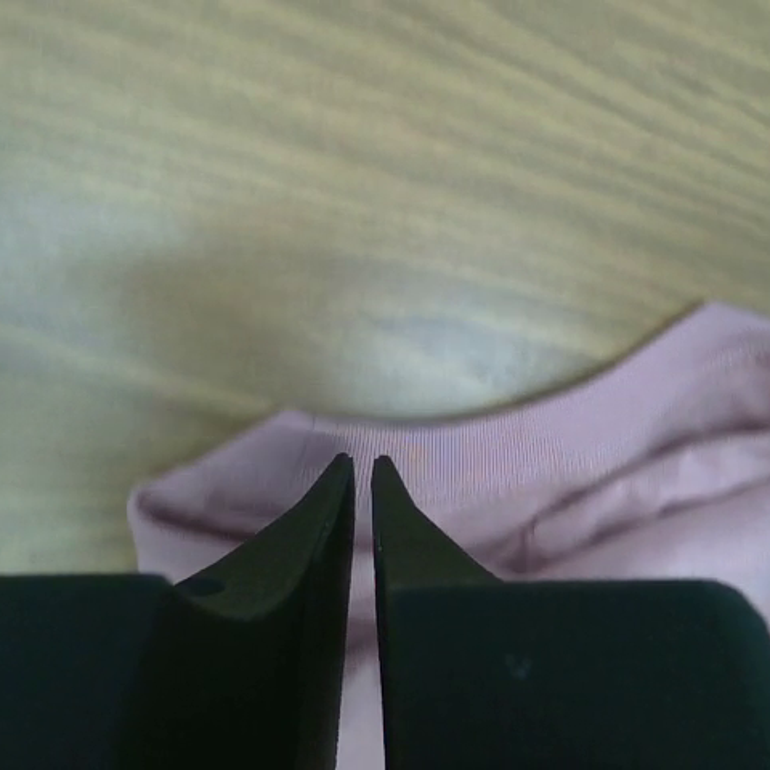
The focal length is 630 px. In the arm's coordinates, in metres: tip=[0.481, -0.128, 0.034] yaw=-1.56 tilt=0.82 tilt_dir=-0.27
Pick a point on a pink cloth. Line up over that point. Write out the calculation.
Pink cloth: pixel (692, 464)
Spot straight below the gripper: (347, 449)
Offset right in the image ≈ 0.098 m
Offset up in the image ≈ -0.008 m
Image right, in the arm's axes = (cos(yaw), sin(yaw)) = (cos(-1.56), sin(-1.56)) = (0.011, -1.000)
Image up, in the arm's axes = (-sin(yaw), cos(yaw)) = (1.000, 0.011)
Move = offset right × image right + offset up × image up = 0.098 × (0.011, -1.000) + (-0.008) × (1.000, 0.011) = (-0.007, -0.098) m
Target = tip + move = (0.481, -0.128) + (-0.007, -0.098) = (0.474, -0.226) m
Length of the move = √((-0.007)² + (-0.098)²) = 0.098 m
Lined up before the move (within 0.02 m)? 0.098 ≥ 0.02, so no
